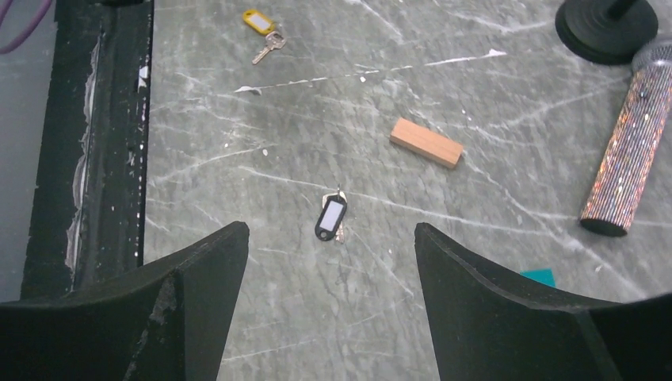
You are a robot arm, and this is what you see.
From the viewpoint of this photo, the surface at (28, 225) is 36.0 centimetres away.
The photo places the surface at (93, 318) at a depth of 5.9 centimetres.
Measured point to point, the surface at (24, 276) and the surface at (567, 243) are 54.8 centimetres apart.
Seen from the camera, the surface at (24, 276) lies at a depth of 34.4 centimetres.
In the real scene, the surface at (293, 352) and the surface at (536, 231) are separated by 26.7 centimetres, point to point.
The surface at (494, 213) lies at roughly 35.3 centimetres from the camera.
Straight-line distance, the surface at (28, 225) to the surface at (494, 213): 48.9 centimetres.
